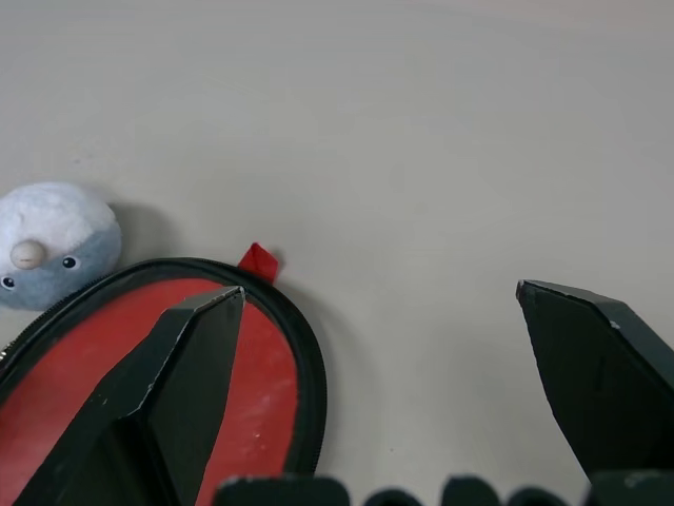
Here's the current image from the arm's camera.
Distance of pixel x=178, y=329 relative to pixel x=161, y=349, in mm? ~5mm.
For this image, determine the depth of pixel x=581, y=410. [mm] ~76mm.
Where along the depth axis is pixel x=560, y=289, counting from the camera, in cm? ~8.8cm.
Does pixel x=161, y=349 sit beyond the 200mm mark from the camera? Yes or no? No.
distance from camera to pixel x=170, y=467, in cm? ~6.3cm.
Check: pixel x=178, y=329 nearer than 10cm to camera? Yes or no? Yes.
